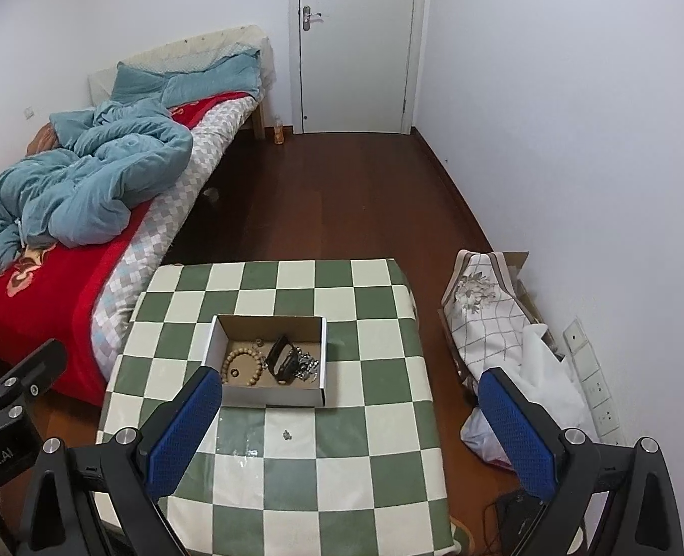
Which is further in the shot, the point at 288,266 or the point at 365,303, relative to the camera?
the point at 288,266

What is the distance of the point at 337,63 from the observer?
6.137 feet

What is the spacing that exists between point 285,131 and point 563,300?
2245 millimetres

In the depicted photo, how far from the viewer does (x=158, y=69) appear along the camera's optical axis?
5.340 feet

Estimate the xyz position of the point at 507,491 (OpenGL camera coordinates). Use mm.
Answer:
(495, -642, -668)

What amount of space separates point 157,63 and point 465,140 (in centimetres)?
223.3

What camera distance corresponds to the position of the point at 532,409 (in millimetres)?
78

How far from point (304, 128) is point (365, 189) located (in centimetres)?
98.0

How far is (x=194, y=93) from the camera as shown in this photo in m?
1.62

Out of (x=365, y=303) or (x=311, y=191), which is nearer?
(x=365, y=303)

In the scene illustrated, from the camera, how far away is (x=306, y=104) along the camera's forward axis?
6.923ft

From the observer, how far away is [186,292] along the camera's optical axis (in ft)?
1.95

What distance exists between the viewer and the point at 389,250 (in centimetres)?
137.5

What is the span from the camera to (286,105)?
2.10 m

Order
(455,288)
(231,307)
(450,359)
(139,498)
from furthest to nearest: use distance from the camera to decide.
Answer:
(450,359), (455,288), (231,307), (139,498)

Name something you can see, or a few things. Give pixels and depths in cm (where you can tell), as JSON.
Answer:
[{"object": "green-and-white checkered table", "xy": [392, 422], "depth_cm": 42.8}, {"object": "bed", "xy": [24, 286]}, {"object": "wooden bead bracelet", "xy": [240, 364]}, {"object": "shallow cardboard box", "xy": [271, 395], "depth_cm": 41.1}, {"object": "black band", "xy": [281, 360]}]

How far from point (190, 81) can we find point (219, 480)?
7.518 feet

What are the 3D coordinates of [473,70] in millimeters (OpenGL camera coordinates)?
(642, 1034, -1180)
